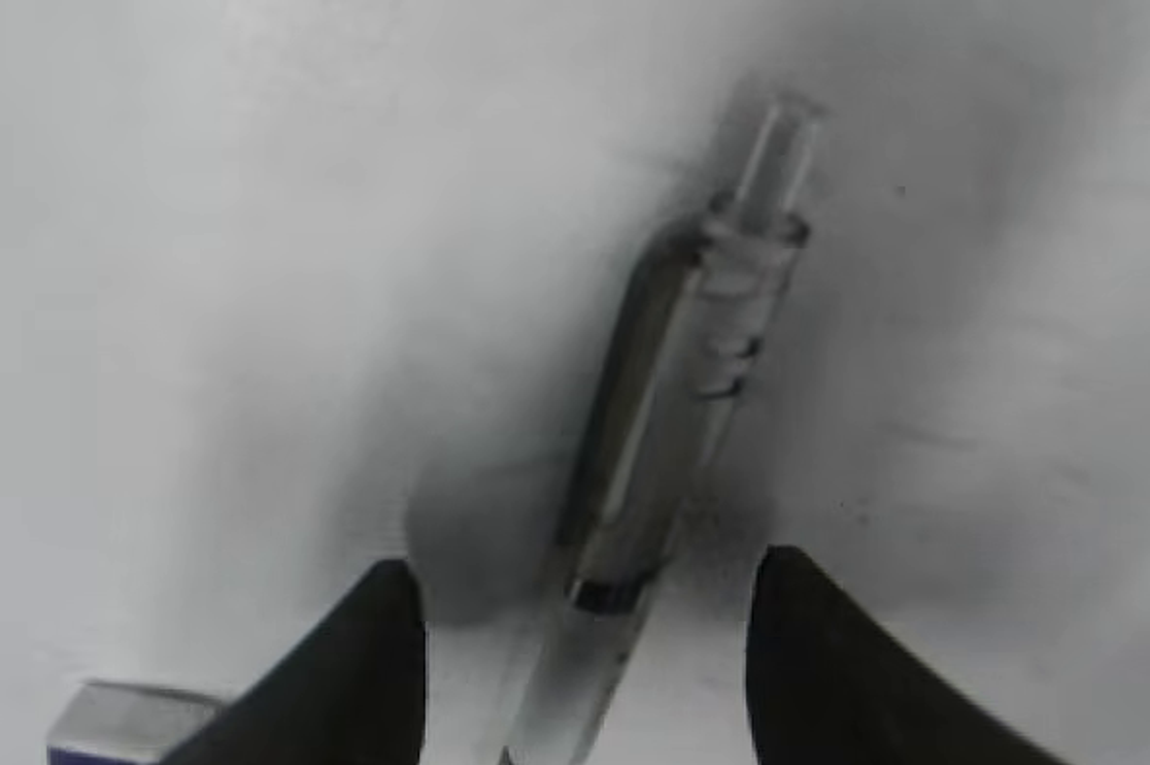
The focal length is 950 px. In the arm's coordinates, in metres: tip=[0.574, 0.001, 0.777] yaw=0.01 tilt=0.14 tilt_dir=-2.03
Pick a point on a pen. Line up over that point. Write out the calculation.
Pen: pixel (643, 527)
Spot straight below the gripper: (590, 605)
Error right in the image ≈ 0.007 m
Error up in the image ≈ 0.013 m
Image right, in the arm's axes = (cos(yaw), sin(yaw)) = (cos(0.01), sin(0.01)) = (1.000, 0.010)
Image up, in the arm's axes = (-sin(yaw), cos(yaw)) = (-0.010, 1.000)
Move = error right × image right + error up × image up = 0.007 × (1.000, 0.010) + 0.013 × (-0.010, 1.000) = (0.007, 0.013) m
New position = tip + move = (0.574, 0.001) + (0.007, 0.013) = (0.581, 0.014) m
Length of the move = √(0.007² + 0.013²) = 0.015 m
Lined up to begin with (within 0.02 m)? 0.015 < 0.02, so yes
